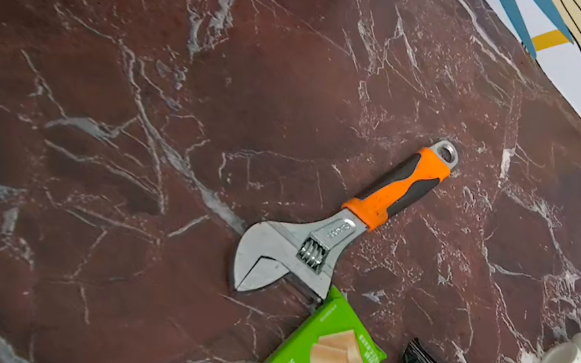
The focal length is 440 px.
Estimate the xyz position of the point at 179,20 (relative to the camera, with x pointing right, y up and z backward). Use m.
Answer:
(-0.061, 0.089, -0.285)

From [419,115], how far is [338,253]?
0.14 meters

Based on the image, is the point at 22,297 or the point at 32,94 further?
the point at 32,94

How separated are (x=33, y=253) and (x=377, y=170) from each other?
19.5cm

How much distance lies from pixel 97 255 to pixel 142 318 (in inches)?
1.32

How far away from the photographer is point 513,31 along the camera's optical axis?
1.559 ft

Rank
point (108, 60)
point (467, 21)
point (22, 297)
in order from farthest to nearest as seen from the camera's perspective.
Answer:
point (467, 21), point (108, 60), point (22, 297)

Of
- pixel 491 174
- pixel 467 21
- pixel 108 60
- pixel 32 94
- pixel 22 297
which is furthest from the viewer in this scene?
pixel 467 21

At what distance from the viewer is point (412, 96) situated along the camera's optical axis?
352 mm

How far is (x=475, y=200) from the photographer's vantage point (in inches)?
13.54

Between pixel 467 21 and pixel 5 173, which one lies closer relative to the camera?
pixel 5 173

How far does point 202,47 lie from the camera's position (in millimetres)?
285

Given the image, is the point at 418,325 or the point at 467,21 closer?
the point at 418,325

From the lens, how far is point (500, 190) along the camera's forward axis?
36.1 centimetres

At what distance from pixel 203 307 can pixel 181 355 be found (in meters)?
0.02

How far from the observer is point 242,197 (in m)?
0.26

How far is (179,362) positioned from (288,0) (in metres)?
0.23

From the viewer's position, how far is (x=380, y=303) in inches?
10.93

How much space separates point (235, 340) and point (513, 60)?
0.39m

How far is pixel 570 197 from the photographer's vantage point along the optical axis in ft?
1.34

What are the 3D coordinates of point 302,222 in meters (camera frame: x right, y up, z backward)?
(0.010, -0.023, -0.273)

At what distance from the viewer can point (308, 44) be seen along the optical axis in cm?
32.2

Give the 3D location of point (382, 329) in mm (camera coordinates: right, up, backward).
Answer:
(59, -88, -272)
